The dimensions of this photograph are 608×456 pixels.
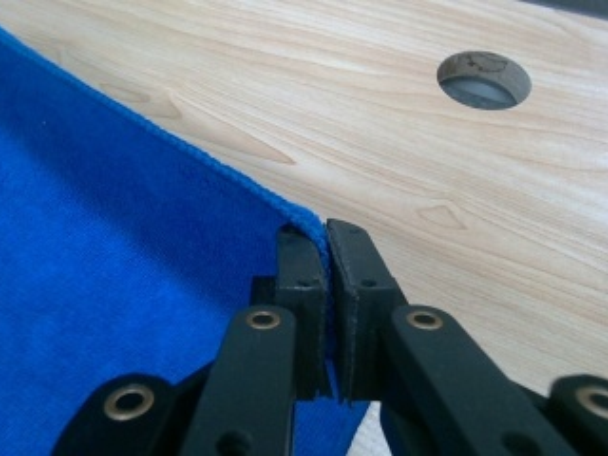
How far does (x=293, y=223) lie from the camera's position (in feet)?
0.358

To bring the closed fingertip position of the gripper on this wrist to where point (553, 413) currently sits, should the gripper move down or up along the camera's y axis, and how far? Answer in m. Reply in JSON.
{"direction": "down", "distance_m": 0.019}

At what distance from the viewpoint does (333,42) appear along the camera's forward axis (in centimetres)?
25.6

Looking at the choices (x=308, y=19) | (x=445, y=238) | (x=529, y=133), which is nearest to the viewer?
(x=445, y=238)

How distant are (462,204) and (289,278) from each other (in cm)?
13.5

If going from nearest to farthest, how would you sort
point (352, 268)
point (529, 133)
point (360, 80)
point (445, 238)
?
point (352, 268), point (445, 238), point (529, 133), point (360, 80)

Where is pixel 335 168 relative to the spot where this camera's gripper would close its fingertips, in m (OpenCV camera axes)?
(0.012, -0.036, 0.090)

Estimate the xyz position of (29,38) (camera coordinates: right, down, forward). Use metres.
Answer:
(-0.185, -0.128, 0.267)

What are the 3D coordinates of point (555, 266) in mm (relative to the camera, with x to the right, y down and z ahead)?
(103, 16, 174)

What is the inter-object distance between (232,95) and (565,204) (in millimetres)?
175

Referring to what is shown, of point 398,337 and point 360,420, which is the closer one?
point 398,337

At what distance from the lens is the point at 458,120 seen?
0.717ft

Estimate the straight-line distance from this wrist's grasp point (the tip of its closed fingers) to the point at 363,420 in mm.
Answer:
61

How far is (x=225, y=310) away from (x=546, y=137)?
0.582ft

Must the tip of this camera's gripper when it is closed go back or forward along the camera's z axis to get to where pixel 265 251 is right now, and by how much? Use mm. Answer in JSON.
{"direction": "forward", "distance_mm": 23}

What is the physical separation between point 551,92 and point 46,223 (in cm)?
26.5

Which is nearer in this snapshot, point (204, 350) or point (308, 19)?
point (204, 350)

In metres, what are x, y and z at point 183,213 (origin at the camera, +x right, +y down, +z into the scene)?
(-0.047, -0.006, 0.158)

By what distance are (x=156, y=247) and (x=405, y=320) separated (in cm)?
12.7

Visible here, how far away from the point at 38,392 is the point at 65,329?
2.5 cm

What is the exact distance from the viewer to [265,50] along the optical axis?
25.3cm

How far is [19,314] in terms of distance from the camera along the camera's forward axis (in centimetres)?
16.4

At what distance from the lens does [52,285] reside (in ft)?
0.556

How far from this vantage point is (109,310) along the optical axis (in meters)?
0.164

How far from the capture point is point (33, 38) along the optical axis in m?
0.267

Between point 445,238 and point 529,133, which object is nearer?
point 445,238

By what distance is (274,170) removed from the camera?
7.99 inches
